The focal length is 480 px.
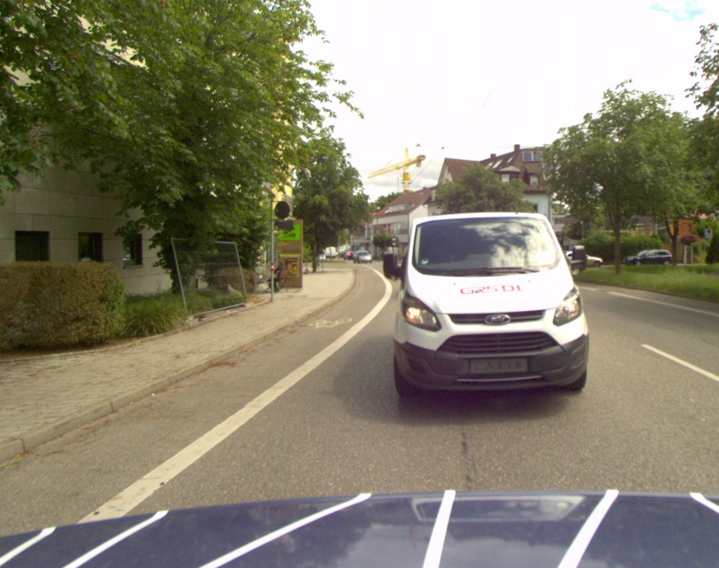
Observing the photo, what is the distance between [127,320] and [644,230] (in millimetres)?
43465

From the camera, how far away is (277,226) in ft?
58.7

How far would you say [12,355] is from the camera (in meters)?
8.88

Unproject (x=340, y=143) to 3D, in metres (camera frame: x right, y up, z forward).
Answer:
(-1.02, 10.23, 35.17)

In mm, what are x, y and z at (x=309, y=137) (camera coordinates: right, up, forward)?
(-1346, 4396, 14653)

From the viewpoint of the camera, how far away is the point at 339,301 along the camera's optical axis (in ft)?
55.3

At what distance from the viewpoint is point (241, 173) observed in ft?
37.2

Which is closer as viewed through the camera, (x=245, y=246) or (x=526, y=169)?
(x=245, y=246)

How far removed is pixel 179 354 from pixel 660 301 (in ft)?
41.8

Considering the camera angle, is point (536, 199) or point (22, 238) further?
point (536, 199)

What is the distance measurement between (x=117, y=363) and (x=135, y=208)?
469 cm

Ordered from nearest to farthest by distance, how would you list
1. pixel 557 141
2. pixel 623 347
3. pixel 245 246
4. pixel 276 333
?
pixel 623 347, pixel 276 333, pixel 245 246, pixel 557 141

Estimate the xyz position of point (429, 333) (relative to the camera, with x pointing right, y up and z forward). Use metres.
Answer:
(0.70, -0.46, 4.54)

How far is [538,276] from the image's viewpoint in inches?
192

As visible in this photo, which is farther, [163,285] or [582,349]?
[163,285]

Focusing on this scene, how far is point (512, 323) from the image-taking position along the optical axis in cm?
415

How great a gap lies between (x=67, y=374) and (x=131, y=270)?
6.47 metres

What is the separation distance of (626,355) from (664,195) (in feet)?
47.8

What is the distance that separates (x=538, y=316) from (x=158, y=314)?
28.1 ft

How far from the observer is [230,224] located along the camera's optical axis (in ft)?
38.6

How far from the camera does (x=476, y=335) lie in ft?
13.7

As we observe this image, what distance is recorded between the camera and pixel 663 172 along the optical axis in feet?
61.1

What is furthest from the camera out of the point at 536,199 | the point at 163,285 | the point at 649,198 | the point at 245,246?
the point at 536,199
